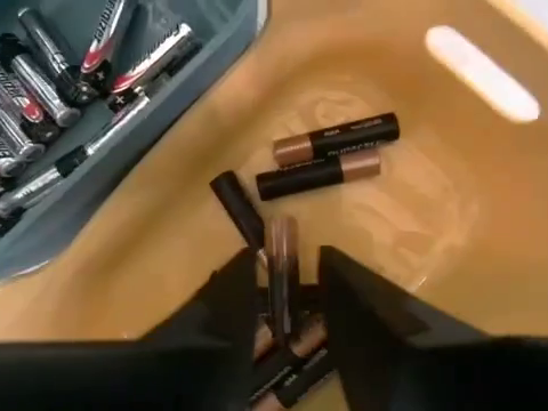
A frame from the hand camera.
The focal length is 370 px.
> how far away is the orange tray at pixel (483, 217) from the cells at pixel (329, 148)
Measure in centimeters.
About 5.6 cm.
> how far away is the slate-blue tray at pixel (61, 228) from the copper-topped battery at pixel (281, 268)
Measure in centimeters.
About 7.0 cm.
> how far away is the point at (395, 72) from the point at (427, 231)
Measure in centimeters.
About 5.5 cm.
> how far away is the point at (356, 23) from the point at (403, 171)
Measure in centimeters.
About 5.3 cm.
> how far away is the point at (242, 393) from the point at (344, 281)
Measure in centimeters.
About 3.1 cm.
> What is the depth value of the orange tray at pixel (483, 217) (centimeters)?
About 12.6 cm.
